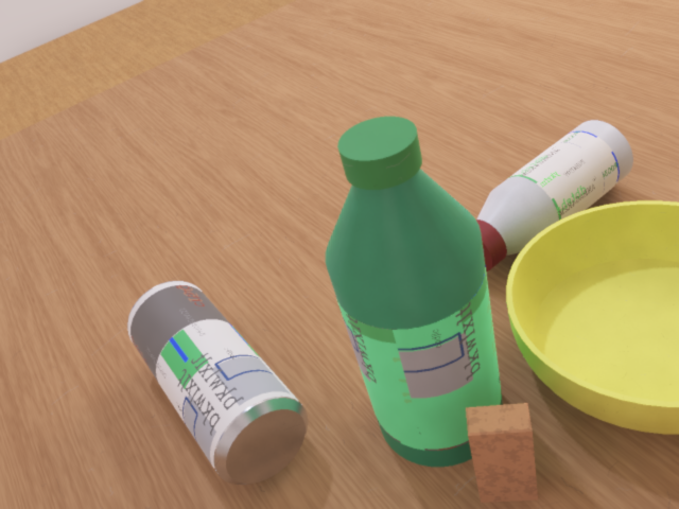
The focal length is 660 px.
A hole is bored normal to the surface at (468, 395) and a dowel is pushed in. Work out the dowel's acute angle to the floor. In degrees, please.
0°
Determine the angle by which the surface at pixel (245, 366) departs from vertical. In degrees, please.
58°
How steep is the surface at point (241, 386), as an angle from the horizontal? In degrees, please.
12°
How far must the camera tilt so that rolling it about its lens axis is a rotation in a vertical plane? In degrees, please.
39°
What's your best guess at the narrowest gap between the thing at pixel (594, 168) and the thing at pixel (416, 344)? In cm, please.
6 cm
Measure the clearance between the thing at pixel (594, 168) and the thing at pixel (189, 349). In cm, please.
14 cm
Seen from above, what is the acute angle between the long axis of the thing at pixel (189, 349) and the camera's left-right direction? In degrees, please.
55°
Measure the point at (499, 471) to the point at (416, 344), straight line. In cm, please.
7 cm
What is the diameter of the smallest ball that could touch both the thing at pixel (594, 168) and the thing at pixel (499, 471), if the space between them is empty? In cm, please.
13 cm
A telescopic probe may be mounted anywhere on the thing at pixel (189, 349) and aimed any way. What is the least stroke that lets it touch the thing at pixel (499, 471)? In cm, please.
9 cm
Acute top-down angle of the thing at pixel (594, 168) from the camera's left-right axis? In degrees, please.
38°
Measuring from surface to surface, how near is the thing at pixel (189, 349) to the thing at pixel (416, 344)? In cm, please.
3 cm
